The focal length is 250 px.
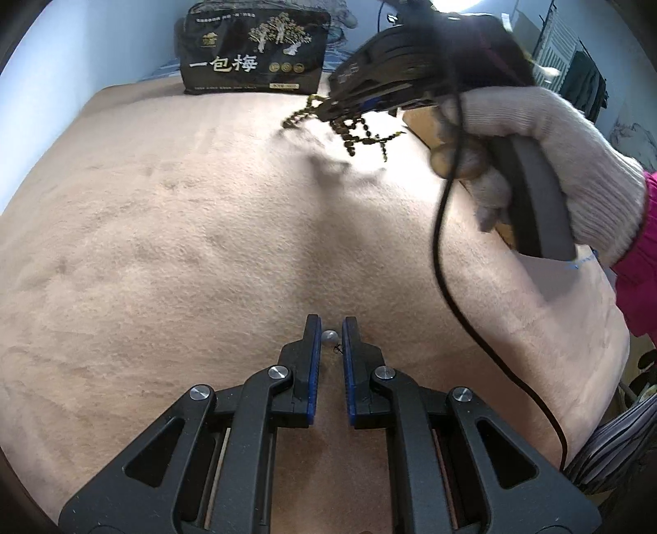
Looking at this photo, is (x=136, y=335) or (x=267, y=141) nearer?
(x=136, y=335)

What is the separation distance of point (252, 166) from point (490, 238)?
0.749 ft

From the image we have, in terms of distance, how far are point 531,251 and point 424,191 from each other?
0.140 meters

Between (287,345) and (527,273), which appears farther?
(527,273)

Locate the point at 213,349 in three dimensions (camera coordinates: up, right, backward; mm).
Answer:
(-45, -58, -111)

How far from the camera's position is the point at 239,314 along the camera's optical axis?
0.410 ft

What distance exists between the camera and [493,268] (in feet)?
0.602

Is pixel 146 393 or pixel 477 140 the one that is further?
pixel 477 140

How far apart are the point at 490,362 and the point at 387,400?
0.361 feet

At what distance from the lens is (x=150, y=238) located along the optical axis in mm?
138

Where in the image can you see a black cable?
(436, 231)

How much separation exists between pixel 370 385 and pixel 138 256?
6.00 inches

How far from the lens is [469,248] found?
19.0 centimetres

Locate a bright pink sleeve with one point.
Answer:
[641,263]

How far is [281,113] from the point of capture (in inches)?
11.02

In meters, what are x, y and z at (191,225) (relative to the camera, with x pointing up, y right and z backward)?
(0.023, -0.093, -0.151)

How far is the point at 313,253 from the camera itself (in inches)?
6.19

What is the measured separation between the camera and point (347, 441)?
97 mm

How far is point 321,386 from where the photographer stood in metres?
0.111
